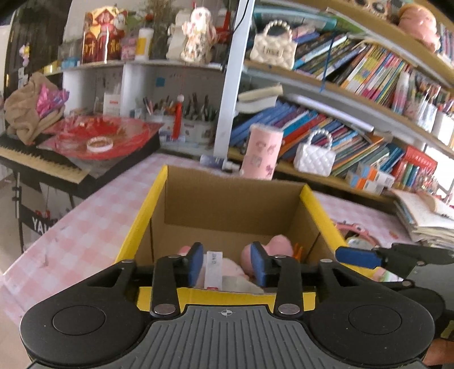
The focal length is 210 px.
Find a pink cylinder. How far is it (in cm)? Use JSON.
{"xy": [265, 140], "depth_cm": 47.4}
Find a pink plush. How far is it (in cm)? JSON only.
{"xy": [279, 245], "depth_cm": 29.0}
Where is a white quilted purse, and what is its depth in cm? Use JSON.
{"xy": [275, 50], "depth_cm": 46.2}
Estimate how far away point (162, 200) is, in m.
0.306
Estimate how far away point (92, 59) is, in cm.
54.9
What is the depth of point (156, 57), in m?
0.605
